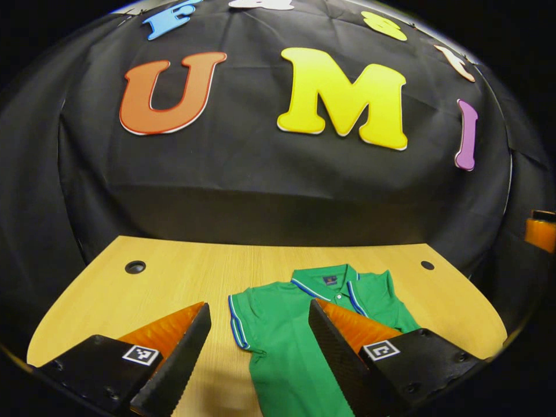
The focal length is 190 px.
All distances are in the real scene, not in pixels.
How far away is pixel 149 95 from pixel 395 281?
734mm

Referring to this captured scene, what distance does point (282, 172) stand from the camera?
1.323 ft

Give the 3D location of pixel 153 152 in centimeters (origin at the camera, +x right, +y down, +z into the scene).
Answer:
(-27.5, -14.6, 33.1)

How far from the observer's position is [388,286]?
312mm

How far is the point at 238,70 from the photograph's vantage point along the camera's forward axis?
282 mm

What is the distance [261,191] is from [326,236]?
231mm

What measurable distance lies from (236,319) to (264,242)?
0.266 m

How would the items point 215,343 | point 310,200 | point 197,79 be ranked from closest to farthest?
point 215,343
point 197,79
point 310,200

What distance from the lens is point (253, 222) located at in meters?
0.455

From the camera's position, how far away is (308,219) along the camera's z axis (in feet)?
1.538

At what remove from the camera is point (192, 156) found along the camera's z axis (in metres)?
0.356

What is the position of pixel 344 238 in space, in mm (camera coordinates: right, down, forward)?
(199, 100, 515)

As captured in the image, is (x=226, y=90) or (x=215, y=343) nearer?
(x=215, y=343)

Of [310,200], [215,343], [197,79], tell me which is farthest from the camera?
[310,200]

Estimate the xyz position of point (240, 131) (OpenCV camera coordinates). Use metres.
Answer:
(-0.076, -0.184, 0.351)

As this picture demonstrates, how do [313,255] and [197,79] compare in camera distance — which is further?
[313,255]

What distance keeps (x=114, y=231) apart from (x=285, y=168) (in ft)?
1.799

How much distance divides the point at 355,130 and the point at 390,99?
0.169 metres

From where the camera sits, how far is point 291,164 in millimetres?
397

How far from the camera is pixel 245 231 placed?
1.515 ft

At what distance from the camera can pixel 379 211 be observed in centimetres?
49.2

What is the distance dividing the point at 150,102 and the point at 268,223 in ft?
1.458
